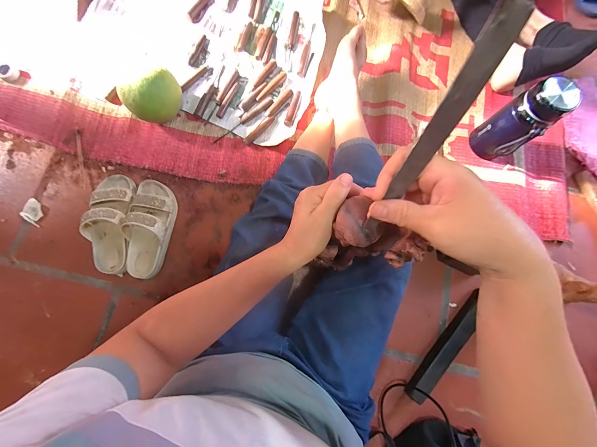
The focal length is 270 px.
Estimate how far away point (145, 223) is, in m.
0.60
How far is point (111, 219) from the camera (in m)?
0.59
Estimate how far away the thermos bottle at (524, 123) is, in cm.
62.5
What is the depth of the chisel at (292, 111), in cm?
72.3
